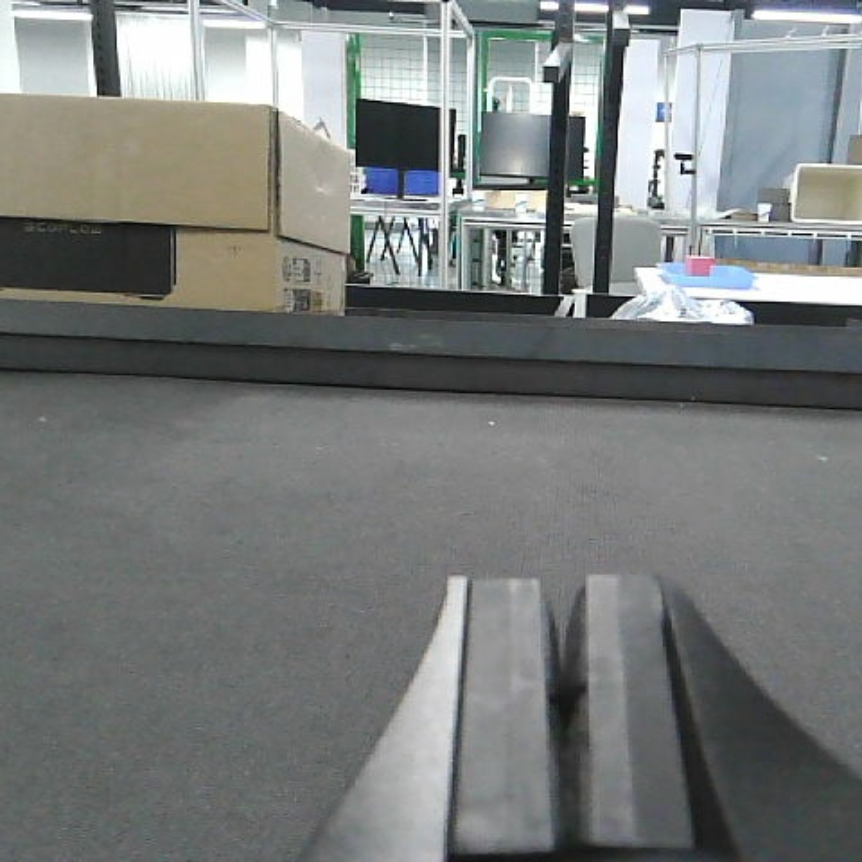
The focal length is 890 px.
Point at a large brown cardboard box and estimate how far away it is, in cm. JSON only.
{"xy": [151, 202], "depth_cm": 92.5}
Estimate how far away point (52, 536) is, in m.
0.56
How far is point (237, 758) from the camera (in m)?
0.36
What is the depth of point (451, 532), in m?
0.59
